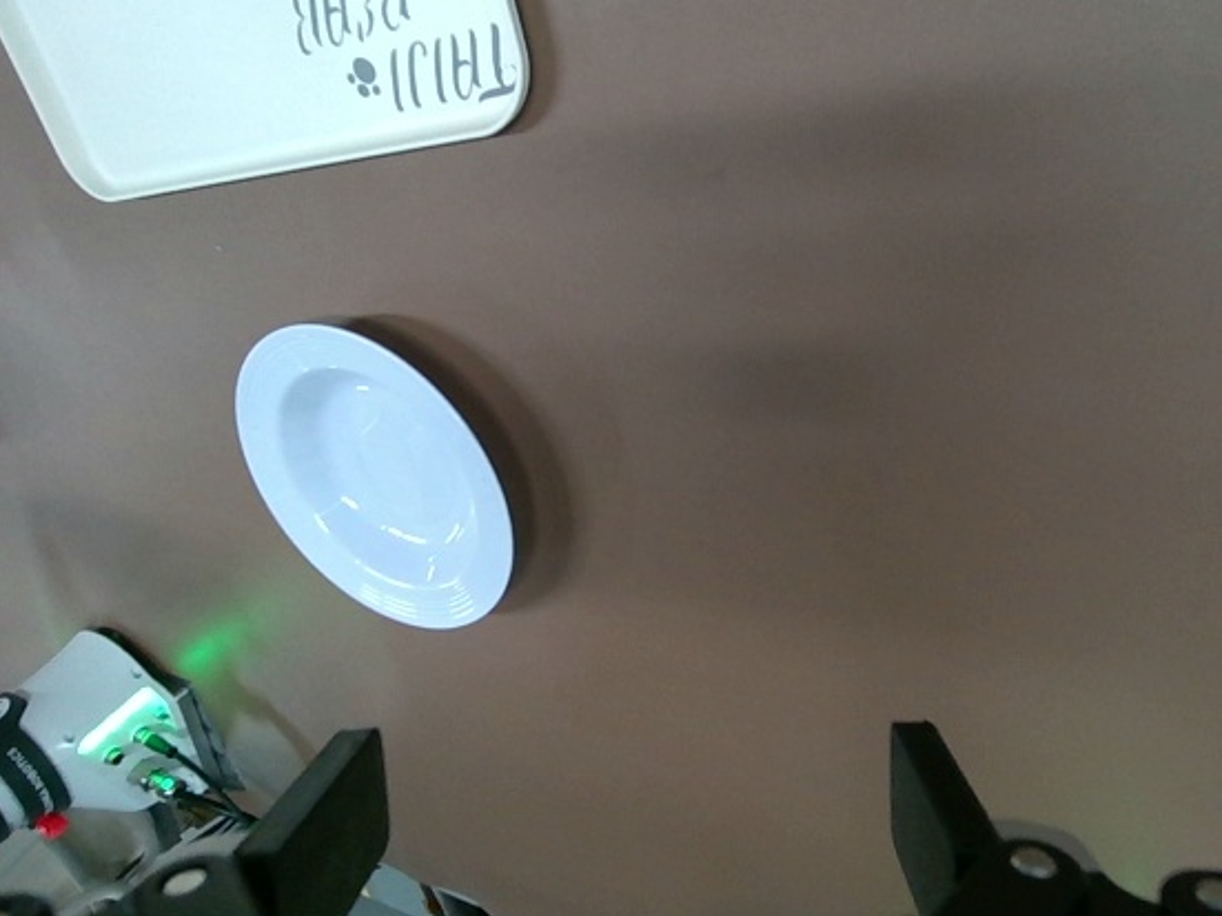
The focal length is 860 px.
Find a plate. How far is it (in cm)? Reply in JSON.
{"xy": [378, 482], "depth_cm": 57.0}
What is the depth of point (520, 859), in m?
0.748
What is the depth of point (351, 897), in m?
0.133
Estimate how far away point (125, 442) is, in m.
0.714
